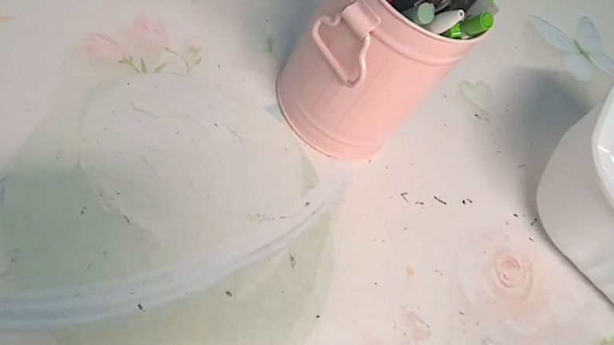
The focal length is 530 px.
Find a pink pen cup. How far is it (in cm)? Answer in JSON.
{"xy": [366, 64], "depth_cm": 30.1}
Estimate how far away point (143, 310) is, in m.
0.28
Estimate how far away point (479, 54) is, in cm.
49.0
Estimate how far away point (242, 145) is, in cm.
34.8
